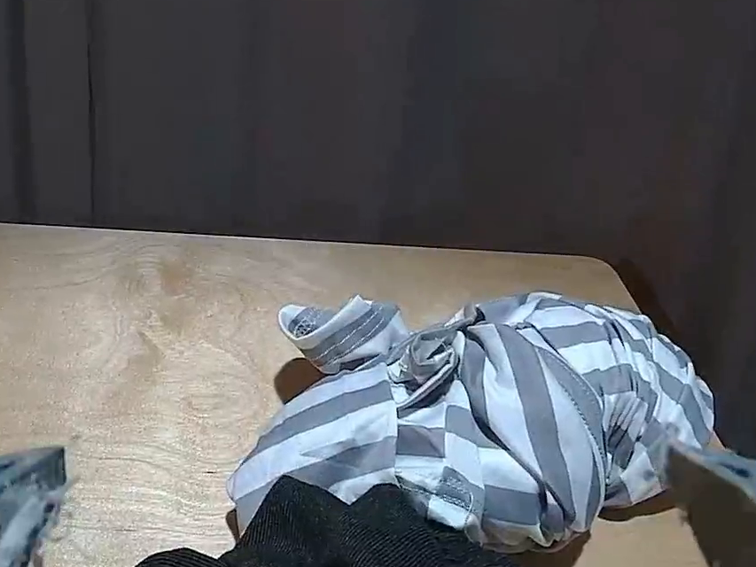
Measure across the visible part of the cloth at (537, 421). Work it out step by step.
Physical size ≈ 21.5 cm
Edges: (291, 401), (713, 436)
Apparent size = √((713 − 291)² + (436 − 401)²) = 423 px
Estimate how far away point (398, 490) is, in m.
0.33
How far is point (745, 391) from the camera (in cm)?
145.6
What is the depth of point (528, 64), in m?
1.15
